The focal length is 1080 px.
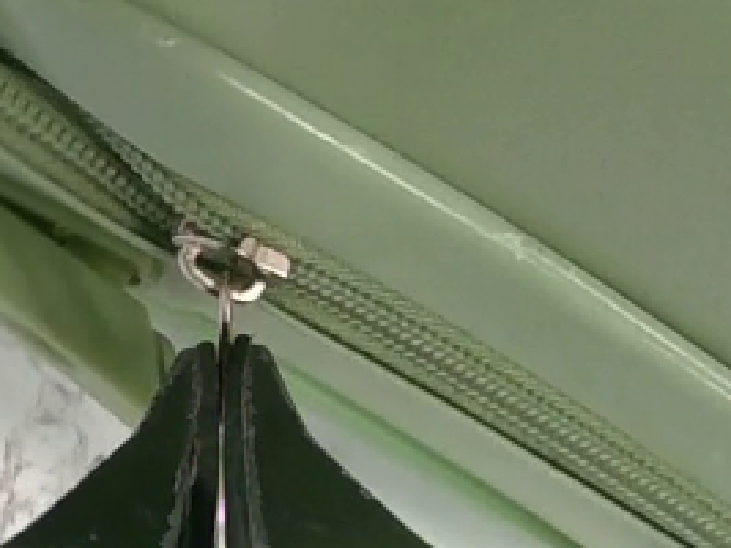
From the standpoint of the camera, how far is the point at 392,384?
0.426 ft

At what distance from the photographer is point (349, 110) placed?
0.364 ft

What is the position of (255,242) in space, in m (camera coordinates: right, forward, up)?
(-0.013, 0.121, 0.004)

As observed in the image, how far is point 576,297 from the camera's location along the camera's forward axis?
11.6 cm

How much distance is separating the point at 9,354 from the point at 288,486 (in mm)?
153

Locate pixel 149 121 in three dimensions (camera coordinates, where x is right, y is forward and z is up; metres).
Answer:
(-0.024, 0.115, 0.017)

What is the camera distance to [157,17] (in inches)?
4.34

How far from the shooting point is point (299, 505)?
9.2 cm

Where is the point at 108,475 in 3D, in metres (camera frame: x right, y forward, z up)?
(-0.024, 0.097, -0.018)

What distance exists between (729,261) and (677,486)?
0.031 m

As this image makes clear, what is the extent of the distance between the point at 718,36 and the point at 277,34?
4.1 cm

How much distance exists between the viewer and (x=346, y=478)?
99mm

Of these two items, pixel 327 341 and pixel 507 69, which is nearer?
pixel 507 69

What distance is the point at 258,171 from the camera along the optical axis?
0.115 metres

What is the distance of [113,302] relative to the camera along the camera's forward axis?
14.3cm

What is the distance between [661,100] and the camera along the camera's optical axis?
10.4cm

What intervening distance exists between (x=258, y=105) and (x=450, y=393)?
0.041m

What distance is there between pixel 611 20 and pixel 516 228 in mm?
25
